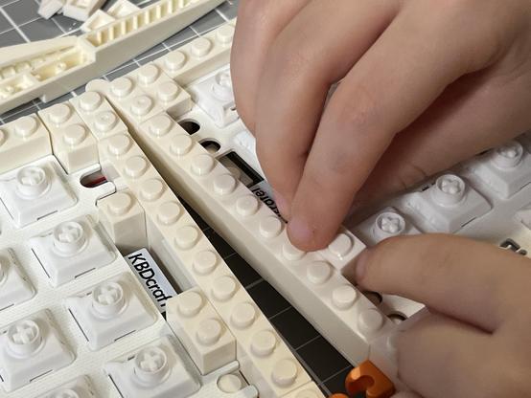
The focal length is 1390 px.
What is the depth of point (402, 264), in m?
0.258
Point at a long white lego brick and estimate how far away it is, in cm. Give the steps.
Position in the image: (266, 241)
Edges: (142, 124), (374, 337)
Size in pixels = sqrt((374 - 142)**2 + (337 - 124)**2) = 315 px
Actual size ~ 6.4 cm
Depth = focal length * actual size / size in pixels = 1390 * 6.4 / 315 = 28.2 cm
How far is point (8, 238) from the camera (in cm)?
28.7
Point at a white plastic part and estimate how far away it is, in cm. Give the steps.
Position in the image: (109, 312)
Edges: (76, 320), (145, 303)
Size in pixels = sqrt((145 - 76)**2 + (320 - 303)**2) = 71 px
Actual size ~ 1.4 cm
Depth = focal length * actual size / size in pixels = 1390 * 1.4 / 71 = 27.4 cm
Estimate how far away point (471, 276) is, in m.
0.247
